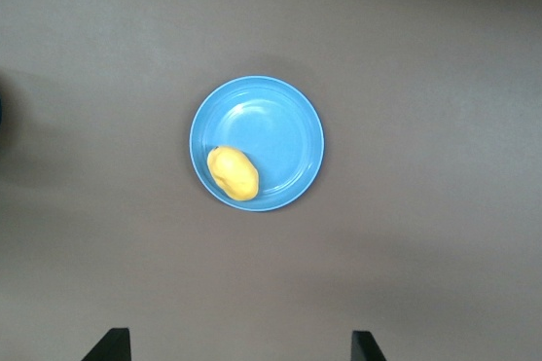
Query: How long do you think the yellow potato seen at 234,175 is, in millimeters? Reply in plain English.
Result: The span of the yellow potato seen at 234,175 along its longest direction is 90 mm.
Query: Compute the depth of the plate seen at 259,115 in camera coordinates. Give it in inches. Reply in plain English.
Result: In camera coordinates, the plate seen at 259,115 has a depth of 22 in.
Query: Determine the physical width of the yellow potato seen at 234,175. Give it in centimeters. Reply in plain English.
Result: The real width of the yellow potato seen at 234,175 is roughly 6 cm.
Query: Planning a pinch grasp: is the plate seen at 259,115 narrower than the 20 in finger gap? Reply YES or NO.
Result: YES.
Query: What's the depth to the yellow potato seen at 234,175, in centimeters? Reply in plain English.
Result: The camera is separated from the yellow potato seen at 234,175 by 53 cm.
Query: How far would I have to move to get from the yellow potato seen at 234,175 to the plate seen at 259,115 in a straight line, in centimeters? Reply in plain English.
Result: The 3D distance between the yellow potato seen at 234,175 and the plate seen at 259,115 comes to 11 cm.
